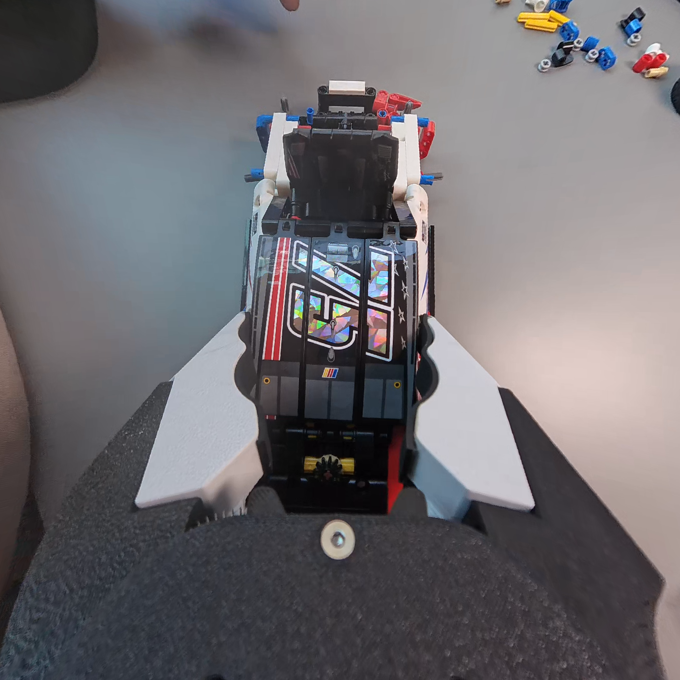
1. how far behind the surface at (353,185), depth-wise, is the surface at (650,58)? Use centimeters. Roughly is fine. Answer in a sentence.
The depth of the surface at (650,58) minus the depth of the surface at (353,185) comes out to 7 cm.
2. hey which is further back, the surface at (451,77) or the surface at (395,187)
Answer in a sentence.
In this photo, of the surface at (451,77) and the surface at (395,187), the more distant one is the surface at (451,77).
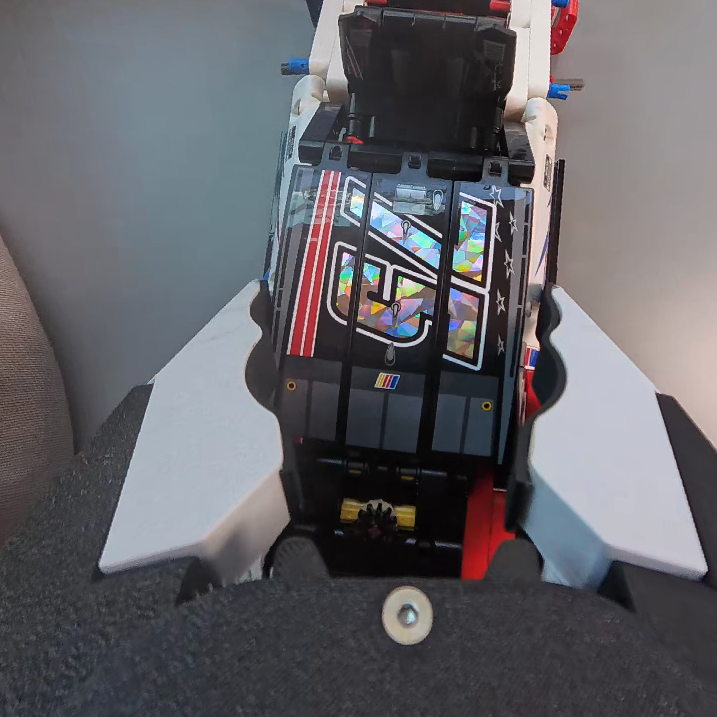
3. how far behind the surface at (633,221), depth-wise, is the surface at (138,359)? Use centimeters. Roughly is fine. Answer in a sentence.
The depth of the surface at (138,359) minus the depth of the surface at (633,221) comes out to 3 cm.
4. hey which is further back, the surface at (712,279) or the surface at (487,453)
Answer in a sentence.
In this photo, of the surface at (712,279) and the surface at (487,453), the more distant one is the surface at (712,279).
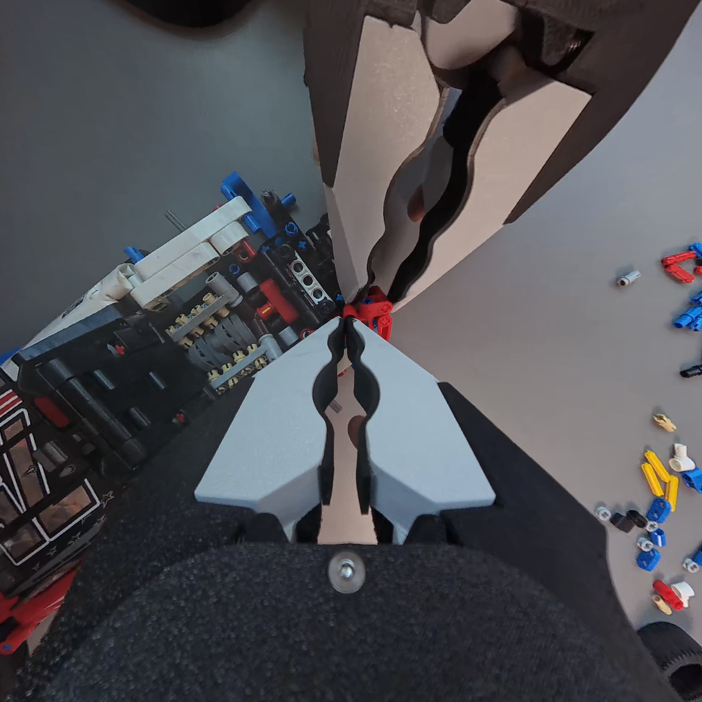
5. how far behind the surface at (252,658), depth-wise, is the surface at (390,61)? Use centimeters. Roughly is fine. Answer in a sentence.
The depth of the surface at (390,61) minus the depth of the surface at (252,658) comes out to 4 cm.
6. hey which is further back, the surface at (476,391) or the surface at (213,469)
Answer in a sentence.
In this photo, of the surface at (476,391) and the surface at (213,469), the more distant one is the surface at (476,391).
